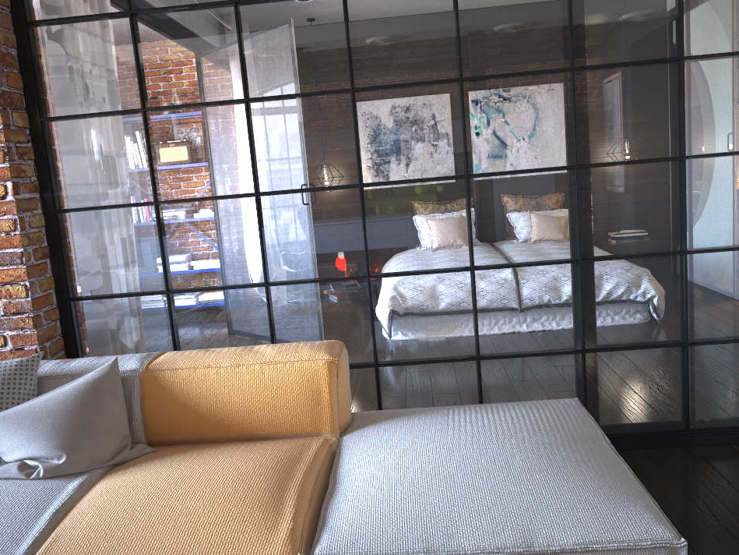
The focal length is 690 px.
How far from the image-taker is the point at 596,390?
2.87 meters

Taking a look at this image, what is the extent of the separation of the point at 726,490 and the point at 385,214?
1.63 meters

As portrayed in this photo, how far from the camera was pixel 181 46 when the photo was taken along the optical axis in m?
2.76

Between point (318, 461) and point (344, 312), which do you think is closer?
point (318, 461)

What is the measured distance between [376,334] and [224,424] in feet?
2.59

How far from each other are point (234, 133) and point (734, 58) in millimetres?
1963

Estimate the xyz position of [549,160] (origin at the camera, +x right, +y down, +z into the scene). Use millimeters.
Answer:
(713, -465, 2742)

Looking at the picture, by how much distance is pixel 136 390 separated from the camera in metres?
2.39

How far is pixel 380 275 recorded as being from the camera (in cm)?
284

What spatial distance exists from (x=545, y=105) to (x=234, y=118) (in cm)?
124

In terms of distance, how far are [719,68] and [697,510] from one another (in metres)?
1.64

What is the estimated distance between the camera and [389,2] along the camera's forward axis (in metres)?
2.69

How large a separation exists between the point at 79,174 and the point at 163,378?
1.02 m

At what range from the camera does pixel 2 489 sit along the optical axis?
199 cm

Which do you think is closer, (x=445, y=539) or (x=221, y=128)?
(x=445, y=539)

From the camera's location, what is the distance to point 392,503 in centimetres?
180

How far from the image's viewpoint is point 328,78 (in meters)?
2.74

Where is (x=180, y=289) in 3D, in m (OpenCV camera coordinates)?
(-0.80, 0.05, 2.91)

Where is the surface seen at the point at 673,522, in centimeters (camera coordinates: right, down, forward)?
(101, 82, 229)

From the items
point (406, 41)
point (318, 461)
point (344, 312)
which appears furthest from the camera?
point (344, 312)

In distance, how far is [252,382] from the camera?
236 cm

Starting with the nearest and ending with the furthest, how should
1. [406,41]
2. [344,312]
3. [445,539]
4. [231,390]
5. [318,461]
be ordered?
[445,539] < [318,461] < [231,390] < [406,41] < [344,312]

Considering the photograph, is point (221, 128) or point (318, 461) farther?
point (221, 128)
